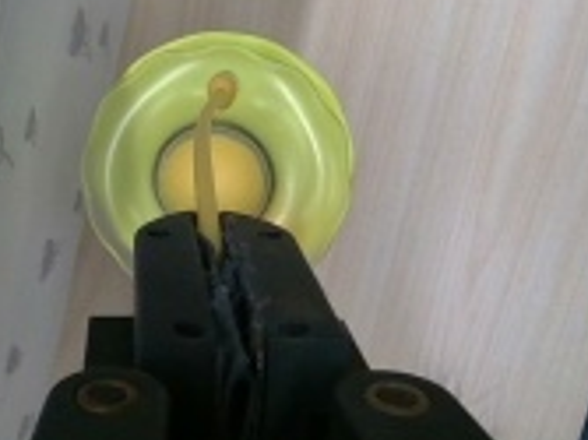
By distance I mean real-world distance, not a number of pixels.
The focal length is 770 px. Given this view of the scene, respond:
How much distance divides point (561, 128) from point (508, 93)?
29 millimetres

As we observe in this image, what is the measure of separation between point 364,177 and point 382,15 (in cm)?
7.6

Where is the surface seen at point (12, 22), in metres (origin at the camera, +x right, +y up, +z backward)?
(-0.079, 0.056, -0.207)

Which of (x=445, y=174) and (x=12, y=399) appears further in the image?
(x=445, y=174)

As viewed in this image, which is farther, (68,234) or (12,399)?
(68,234)

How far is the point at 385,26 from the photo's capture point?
1.233 ft

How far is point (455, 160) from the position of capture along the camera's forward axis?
38.4cm

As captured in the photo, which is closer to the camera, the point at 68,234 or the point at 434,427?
the point at 434,427

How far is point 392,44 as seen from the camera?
14.84 inches

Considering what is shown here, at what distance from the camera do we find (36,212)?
0.273m

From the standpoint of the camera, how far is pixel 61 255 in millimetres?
334

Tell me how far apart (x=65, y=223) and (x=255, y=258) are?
0.760 ft

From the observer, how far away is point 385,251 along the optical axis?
0.387m

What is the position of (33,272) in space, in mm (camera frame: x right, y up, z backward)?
(-102, -21, -286)

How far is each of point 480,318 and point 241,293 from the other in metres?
0.311

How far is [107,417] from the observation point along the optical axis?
0.227 feet

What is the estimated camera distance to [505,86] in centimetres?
38.1

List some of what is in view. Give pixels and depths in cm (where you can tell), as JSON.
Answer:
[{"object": "box wall", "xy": [12, 170], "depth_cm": 23.3}, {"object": "disc toy", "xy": [223, 160]}]
